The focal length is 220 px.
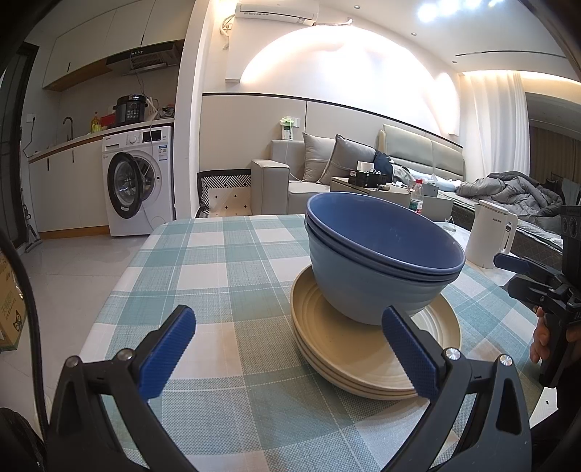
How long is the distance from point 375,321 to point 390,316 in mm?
85

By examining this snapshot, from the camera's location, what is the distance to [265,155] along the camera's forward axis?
2.050 metres

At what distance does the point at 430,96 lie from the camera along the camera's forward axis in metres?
2.201

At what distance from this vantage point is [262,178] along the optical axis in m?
1.428

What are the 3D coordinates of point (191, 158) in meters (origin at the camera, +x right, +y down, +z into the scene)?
(-0.761, -0.652, 1.544)

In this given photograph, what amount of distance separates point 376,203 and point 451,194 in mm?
2190

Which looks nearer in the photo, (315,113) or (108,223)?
(108,223)

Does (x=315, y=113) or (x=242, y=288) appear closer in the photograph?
(x=242, y=288)

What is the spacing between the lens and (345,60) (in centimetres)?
183.1

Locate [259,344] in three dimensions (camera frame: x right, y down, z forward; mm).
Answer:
(-30, 106, 210)

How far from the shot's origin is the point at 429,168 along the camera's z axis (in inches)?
94.60

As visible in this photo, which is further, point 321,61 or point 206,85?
point 321,61

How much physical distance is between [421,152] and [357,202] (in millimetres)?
2801

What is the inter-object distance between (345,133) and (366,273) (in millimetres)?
2391

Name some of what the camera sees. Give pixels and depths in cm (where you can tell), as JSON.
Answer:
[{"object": "white kettle", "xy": [490, 232]}, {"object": "table", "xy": [225, 254], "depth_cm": 39.0}]

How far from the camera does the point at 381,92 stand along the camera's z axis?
2064 mm

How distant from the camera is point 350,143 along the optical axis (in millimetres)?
1631

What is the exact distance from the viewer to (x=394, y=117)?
221.8 cm
